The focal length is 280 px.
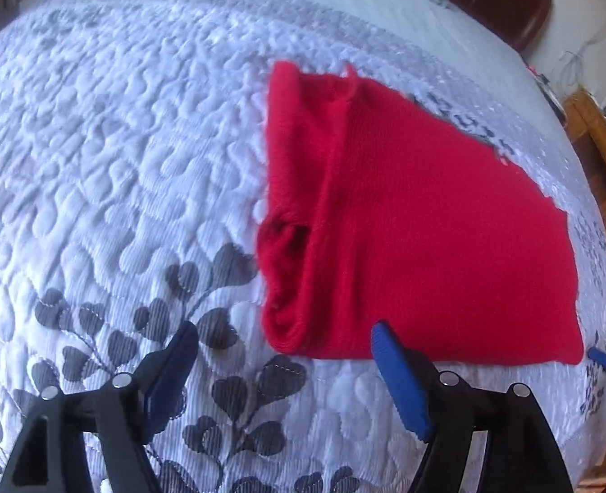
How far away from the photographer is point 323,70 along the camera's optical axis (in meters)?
0.261

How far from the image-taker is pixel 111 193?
136 millimetres

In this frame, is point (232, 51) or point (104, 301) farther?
point (232, 51)

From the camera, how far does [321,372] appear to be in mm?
142

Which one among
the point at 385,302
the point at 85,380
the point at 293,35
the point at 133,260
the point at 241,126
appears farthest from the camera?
the point at 293,35

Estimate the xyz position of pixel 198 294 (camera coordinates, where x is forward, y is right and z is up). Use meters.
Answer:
(0.135, -0.054, -0.025)

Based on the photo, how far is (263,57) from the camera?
0.234 meters

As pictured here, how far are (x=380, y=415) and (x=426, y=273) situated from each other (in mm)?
94

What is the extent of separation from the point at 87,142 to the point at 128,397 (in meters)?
0.178

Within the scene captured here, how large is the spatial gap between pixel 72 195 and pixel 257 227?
0.121 metres

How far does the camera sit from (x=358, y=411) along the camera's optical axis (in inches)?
5.46

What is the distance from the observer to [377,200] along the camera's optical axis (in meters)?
0.175

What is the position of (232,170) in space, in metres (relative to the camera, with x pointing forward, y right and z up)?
(0.172, -0.045, 0.050)

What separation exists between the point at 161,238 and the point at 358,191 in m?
0.122

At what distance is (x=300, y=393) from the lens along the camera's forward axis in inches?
5.24

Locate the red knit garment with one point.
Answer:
[420, 231]

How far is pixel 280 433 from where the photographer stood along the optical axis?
120 mm

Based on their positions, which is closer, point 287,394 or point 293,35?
point 287,394
